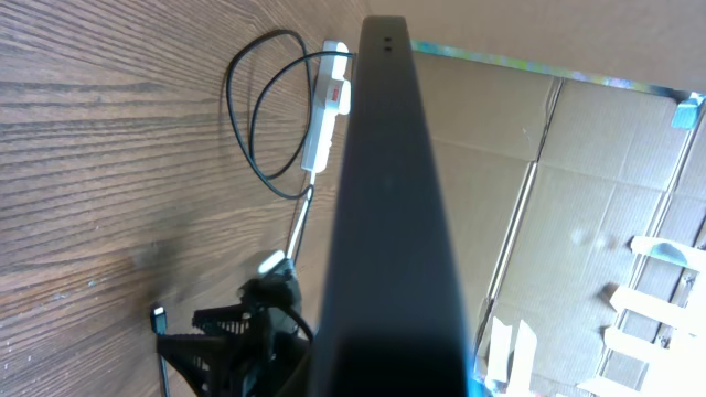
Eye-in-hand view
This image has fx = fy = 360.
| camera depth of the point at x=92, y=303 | 261mm |
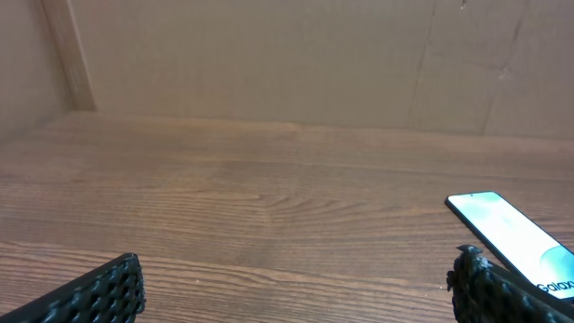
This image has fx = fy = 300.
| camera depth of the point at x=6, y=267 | 298mm |
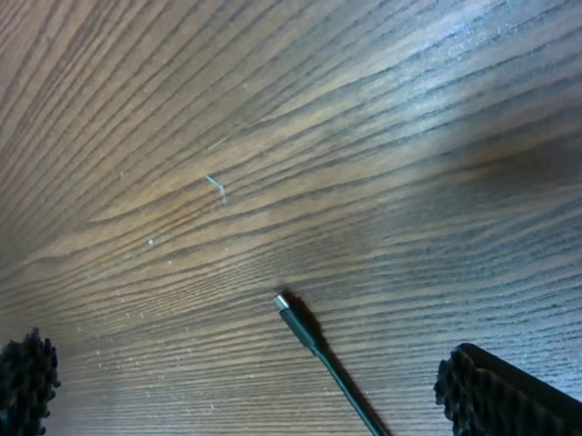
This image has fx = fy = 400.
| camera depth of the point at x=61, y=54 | 213mm |
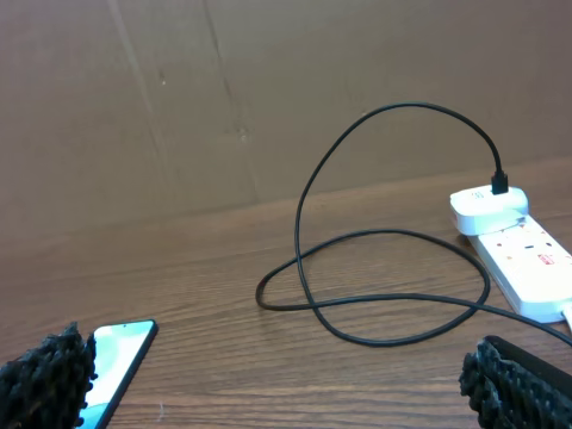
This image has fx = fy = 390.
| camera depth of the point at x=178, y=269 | 518mm |
